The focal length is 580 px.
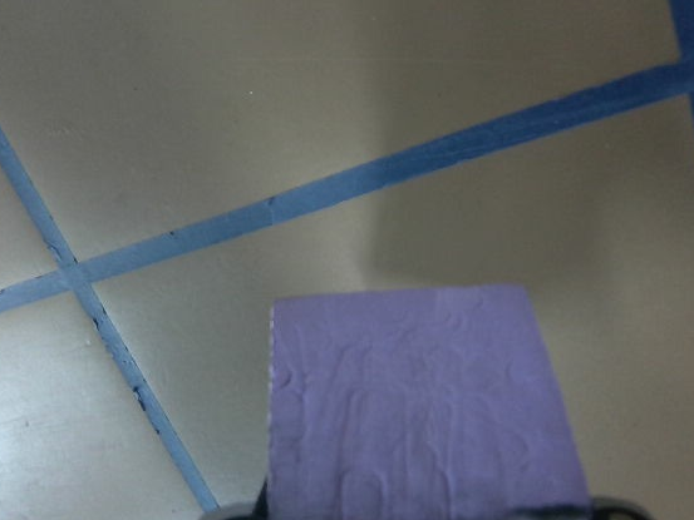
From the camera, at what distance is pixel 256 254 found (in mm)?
222

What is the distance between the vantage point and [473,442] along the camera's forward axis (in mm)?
131

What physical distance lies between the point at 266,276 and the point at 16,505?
0.23 m

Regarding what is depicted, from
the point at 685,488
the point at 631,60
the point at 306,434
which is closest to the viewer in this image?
the point at 306,434

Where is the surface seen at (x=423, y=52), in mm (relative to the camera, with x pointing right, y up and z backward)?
(24, 64, -177)

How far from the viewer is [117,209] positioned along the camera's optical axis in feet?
0.76

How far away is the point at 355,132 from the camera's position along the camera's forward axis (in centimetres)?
19.3

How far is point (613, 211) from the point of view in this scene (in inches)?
7.16

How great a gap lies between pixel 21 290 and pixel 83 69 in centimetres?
10.8

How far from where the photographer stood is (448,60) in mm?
176

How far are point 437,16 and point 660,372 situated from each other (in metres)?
0.14

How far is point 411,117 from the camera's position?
0.19 meters

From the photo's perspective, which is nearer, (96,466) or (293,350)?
(293,350)

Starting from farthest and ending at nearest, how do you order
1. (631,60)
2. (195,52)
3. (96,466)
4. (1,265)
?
(96,466), (1,265), (195,52), (631,60)

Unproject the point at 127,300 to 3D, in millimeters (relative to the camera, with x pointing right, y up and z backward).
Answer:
(-92, -17, -248)

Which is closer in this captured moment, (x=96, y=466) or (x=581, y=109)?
(x=581, y=109)

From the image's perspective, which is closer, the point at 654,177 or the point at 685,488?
the point at 654,177

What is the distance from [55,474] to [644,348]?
0.29 m

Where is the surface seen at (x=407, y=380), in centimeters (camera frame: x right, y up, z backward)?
(1.5, -2.9, -14.2)

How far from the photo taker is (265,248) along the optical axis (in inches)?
8.65

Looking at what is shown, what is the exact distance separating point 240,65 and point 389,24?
2.06 inches

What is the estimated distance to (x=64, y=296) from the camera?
255 mm

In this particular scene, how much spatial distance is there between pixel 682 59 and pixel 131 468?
289 millimetres
